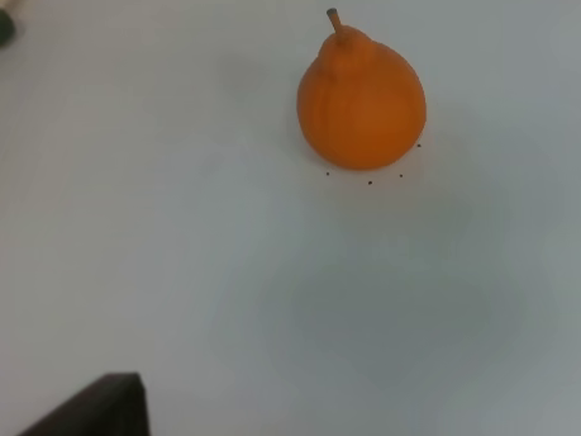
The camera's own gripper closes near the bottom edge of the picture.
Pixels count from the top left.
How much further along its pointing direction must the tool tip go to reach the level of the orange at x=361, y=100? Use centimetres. 34.8 cm.
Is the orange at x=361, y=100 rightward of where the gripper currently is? No.
